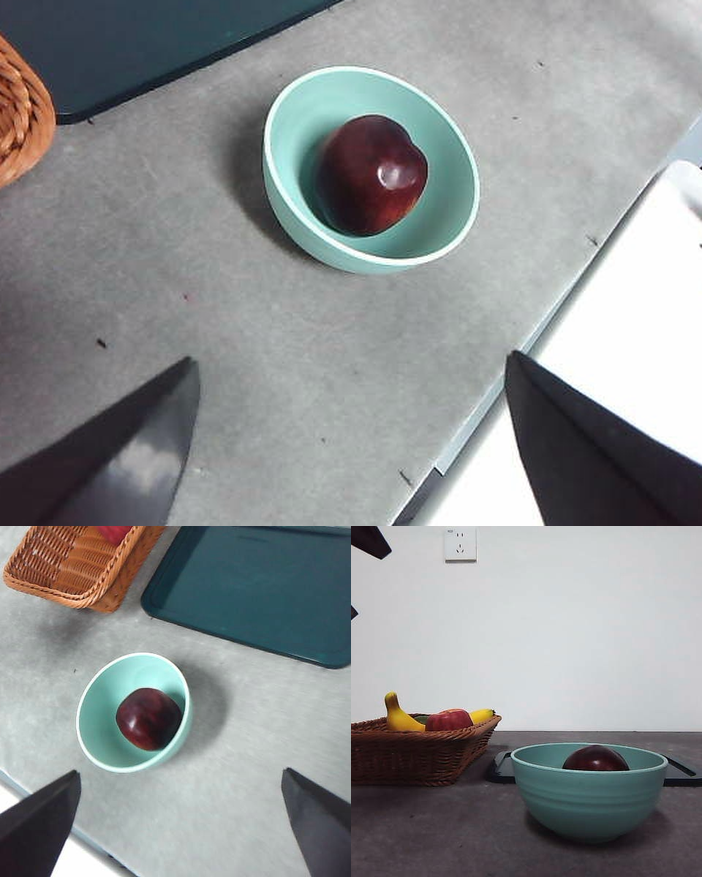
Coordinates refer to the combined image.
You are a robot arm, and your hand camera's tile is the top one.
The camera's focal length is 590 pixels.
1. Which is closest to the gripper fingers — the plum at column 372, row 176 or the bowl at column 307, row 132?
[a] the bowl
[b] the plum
b
